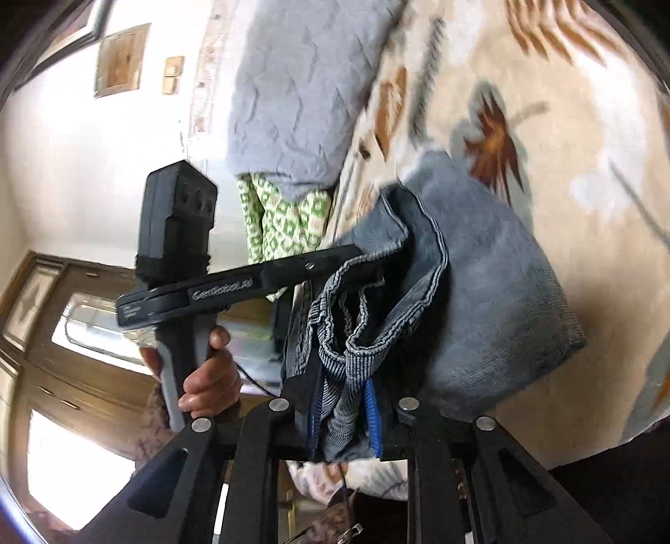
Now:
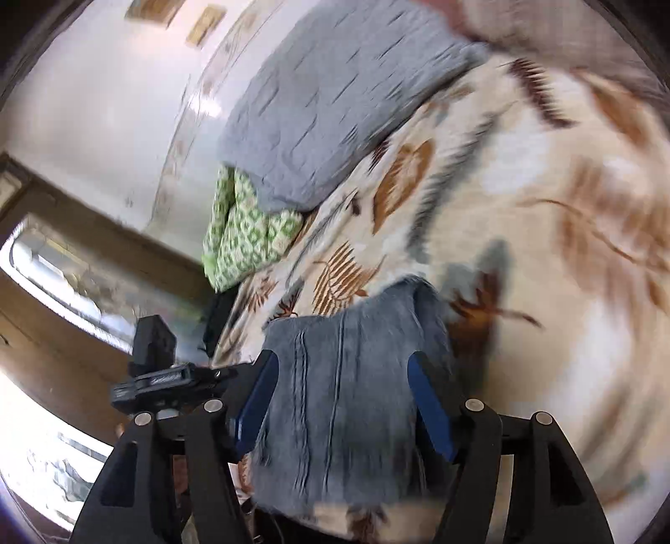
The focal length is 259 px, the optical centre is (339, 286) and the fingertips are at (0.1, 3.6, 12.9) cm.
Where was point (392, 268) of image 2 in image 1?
[405, 164]
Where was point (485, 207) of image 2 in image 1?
[459, 72]
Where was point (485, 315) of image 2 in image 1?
[500, 135]
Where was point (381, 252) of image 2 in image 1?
[394, 164]
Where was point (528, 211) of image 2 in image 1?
[490, 50]
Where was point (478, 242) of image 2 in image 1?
[465, 96]
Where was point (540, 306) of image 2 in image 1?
[538, 93]
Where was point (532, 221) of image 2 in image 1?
[496, 53]
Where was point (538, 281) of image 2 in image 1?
[526, 79]
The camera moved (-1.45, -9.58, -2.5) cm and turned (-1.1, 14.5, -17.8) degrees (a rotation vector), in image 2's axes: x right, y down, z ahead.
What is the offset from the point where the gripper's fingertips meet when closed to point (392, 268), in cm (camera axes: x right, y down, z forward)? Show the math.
Match in image 1: (405, 164)
Lens distortion: too large to triangulate
Estimated depth ≈ 28.4 cm
Right of the camera ≈ 6.0 cm
Down from the camera ≈ -2.0 cm
From the fingertips = (right, down, depth) − fingertips = (6.0, -2.0, 28.4) − (0.1, 3.6, 12.9) = (5.9, -5.6, 15.5) cm
Is that point where the fingertips would close? no
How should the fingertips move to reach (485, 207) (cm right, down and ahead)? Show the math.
Match in image 1: (459, 72)
Lens distortion: too large to triangulate
Estimated depth ≈ 22.3 cm
Right of the camera ≈ 14.8 cm
Down from the camera ≈ -8.0 cm
From the fingertips = (right, down, depth) − fingertips = (14.8, -8.0, 22.3) − (0.1, 3.6, 12.9) = (14.7, -11.6, 9.4) cm
Is that point where the fingertips would close? no
